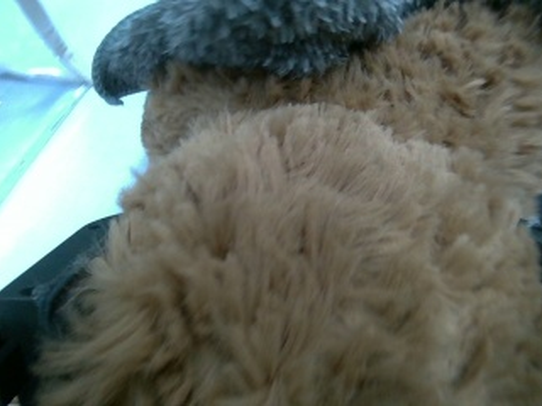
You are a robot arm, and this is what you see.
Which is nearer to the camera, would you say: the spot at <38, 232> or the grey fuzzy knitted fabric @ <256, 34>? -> grey fuzzy knitted fabric @ <256, 34>
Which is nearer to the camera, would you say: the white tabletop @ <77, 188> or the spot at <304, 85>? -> spot at <304, 85>
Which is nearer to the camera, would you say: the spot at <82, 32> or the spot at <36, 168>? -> spot at <36, 168>
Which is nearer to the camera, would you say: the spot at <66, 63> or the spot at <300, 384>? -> spot at <300, 384>
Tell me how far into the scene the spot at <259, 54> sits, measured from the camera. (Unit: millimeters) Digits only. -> 87
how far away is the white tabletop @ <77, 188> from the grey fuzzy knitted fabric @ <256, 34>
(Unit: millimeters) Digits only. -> 184
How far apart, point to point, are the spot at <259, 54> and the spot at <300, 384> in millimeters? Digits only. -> 71
